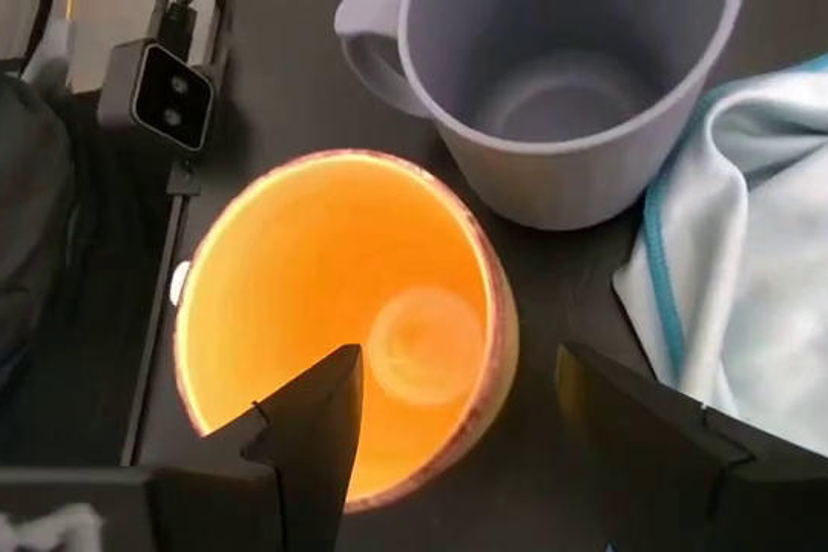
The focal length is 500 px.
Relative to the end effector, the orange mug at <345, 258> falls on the left.
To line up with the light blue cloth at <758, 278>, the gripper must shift right.
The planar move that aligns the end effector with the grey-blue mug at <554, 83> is 2 inches to the right and 2 inches up.
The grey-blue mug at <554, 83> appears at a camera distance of 8 inches.
